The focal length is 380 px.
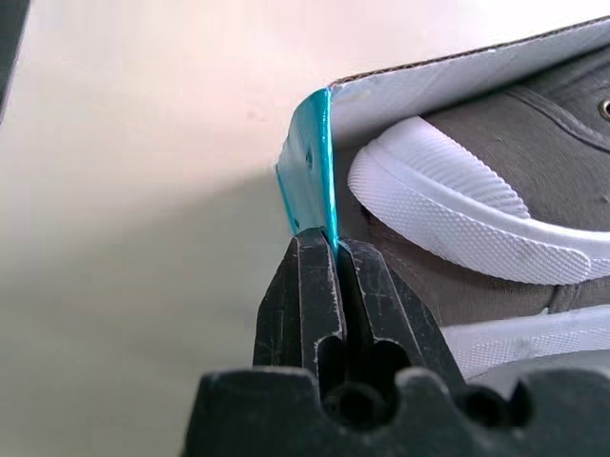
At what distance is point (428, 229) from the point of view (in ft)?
0.351

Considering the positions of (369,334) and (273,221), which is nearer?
(369,334)

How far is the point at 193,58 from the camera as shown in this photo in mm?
142

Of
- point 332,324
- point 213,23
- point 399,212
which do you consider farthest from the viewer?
point 213,23

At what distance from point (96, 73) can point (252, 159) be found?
0.064 meters

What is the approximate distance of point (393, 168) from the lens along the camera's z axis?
11.1cm

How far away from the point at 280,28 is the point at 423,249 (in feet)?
0.345

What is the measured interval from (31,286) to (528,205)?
0.510 feet

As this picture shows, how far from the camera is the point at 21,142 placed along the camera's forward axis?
12.7 centimetres

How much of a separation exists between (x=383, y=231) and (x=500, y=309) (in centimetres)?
4.5

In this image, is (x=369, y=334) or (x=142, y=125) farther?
(x=142, y=125)

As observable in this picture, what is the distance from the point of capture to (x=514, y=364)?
120 millimetres

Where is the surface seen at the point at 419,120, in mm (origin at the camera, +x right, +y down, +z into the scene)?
(36, -33, 115)

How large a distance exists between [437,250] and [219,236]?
0.073 meters

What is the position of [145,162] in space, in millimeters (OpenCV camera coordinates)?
(-55, -24, 133)

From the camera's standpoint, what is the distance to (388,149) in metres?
0.113

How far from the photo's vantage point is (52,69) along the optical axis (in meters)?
0.132

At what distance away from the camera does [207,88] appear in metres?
0.141

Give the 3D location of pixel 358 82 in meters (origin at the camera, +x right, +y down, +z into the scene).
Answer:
(0.014, -0.036, 0.092)

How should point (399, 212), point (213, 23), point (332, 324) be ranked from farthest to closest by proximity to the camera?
point (213, 23)
point (399, 212)
point (332, 324)

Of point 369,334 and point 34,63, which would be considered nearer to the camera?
point 369,334

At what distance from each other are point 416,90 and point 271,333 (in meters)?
0.079

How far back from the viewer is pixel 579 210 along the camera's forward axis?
0.362 feet
